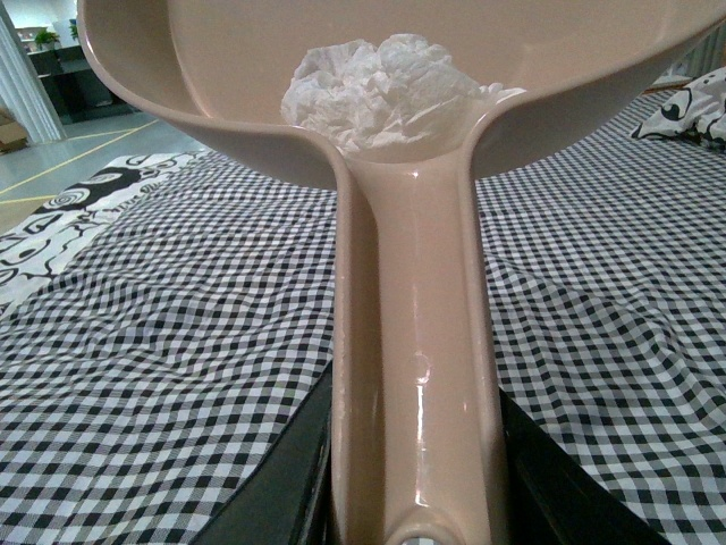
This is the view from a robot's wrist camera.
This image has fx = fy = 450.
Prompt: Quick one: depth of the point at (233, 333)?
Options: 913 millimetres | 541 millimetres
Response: 541 millimetres

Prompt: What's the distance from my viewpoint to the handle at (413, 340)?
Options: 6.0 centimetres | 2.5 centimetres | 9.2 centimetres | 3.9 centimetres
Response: 9.2 centimetres

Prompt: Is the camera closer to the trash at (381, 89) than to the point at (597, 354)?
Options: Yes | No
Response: Yes

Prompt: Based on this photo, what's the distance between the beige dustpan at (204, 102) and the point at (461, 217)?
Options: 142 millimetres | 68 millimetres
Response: 142 millimetres

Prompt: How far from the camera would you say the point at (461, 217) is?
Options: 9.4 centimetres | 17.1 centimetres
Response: 9.4 centimetres

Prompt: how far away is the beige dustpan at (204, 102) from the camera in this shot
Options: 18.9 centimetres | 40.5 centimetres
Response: 18.9 centimetres

